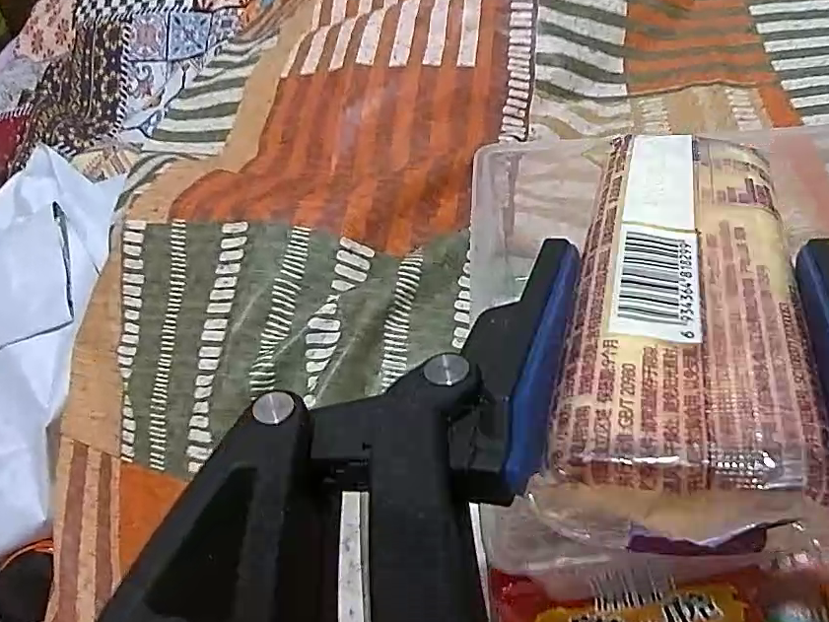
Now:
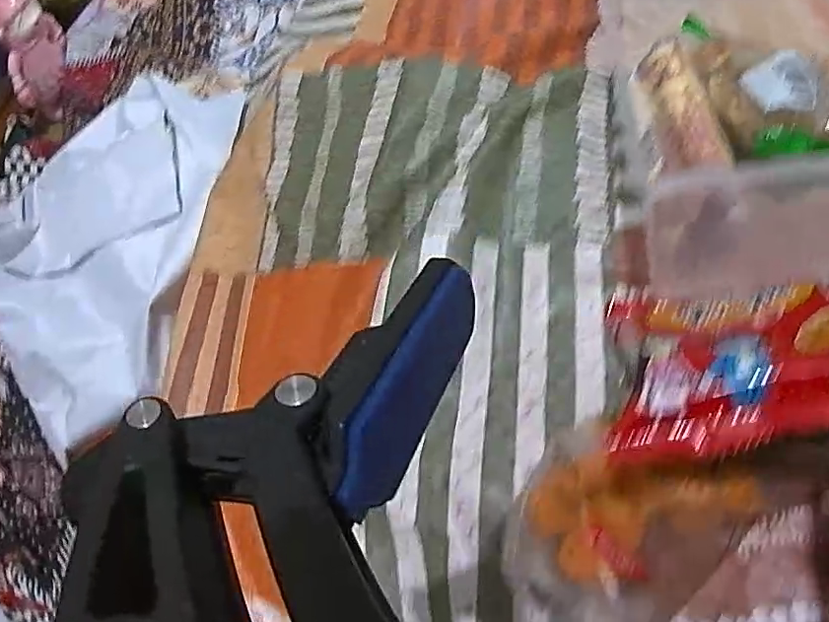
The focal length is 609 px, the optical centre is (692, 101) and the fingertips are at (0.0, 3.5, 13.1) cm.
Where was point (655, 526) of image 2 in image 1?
out of view
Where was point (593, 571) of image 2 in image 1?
out of view
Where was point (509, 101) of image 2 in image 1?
[369, 287]
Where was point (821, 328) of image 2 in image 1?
out of view
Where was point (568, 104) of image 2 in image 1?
[443, 295]
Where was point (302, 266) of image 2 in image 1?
[157, 471]
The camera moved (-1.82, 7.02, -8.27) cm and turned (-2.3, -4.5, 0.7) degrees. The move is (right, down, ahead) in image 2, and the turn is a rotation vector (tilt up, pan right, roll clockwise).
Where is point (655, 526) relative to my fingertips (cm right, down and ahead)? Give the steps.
In image 1: out of view, so can't triangulate
Estimated depth ≈ 15.0 cm
Right of the camera ≈ -1.1 cm
Down from the camera ≈ 12.8 cm
Offset = (right, down, depth) - fingertips = (-1.1, 12.8, 15.0) - (0.0, 3.5, 13.1) = (-1.1, 9.3, 1.9) cm
Would the fingertips close on that exact spot? no
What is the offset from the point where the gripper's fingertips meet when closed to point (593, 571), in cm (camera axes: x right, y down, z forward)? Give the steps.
In image 1: out of view, so can't triangulate
Estimated depth ≈ 13.0 cm
Right of the camera ≈ -2.7 cm
Down from the camera ≈ 13.1 cm
Offset = (right, down, depth) - fingertips = (-2.7, 13.1, 13.0) - (0.0, 3.5, 13.1) = (-2.7, 9.6, -0.1) cm
Would the fingertips close on that exact spot? no
